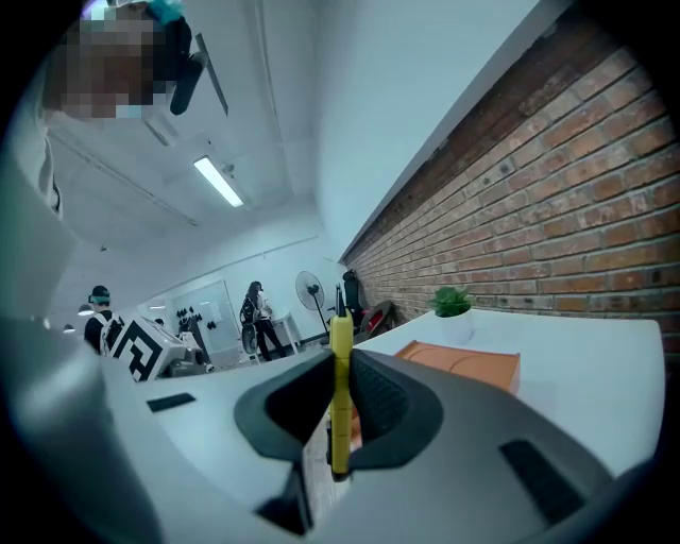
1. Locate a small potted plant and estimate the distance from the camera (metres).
(452, 303), 0.38 metres
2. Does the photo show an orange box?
yes
